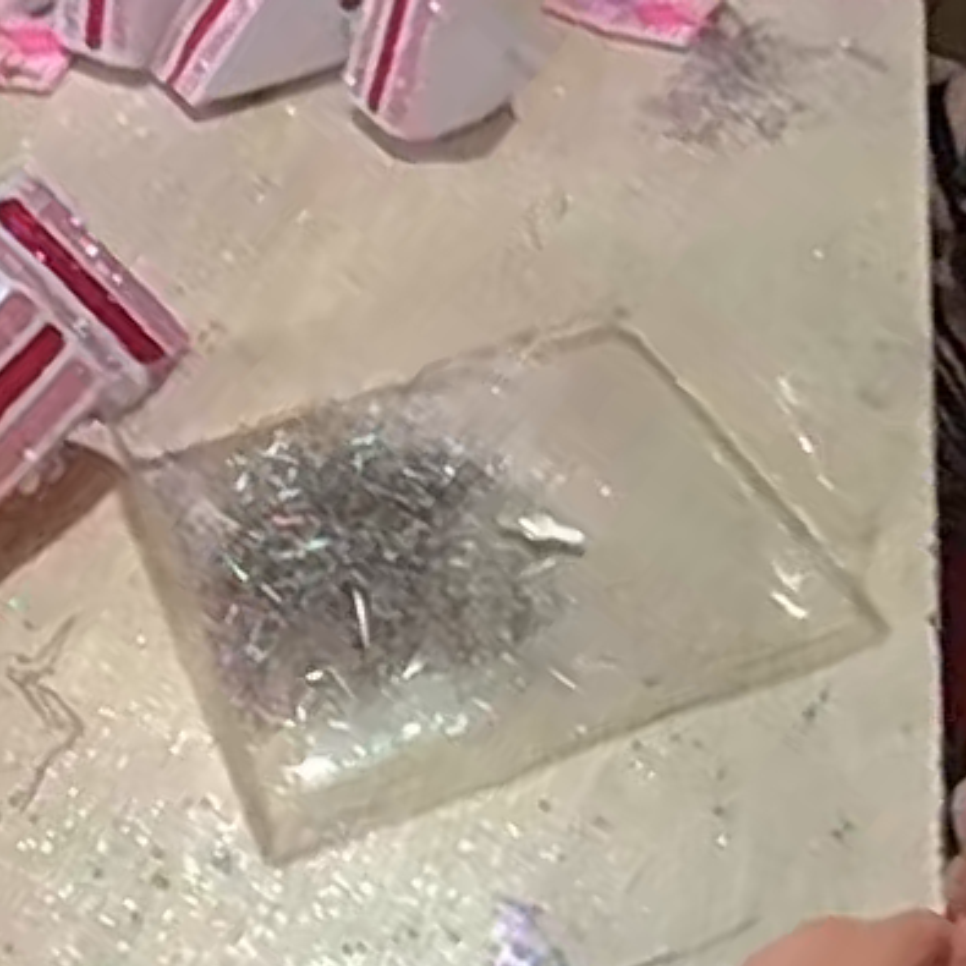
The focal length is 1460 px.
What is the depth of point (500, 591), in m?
0.476
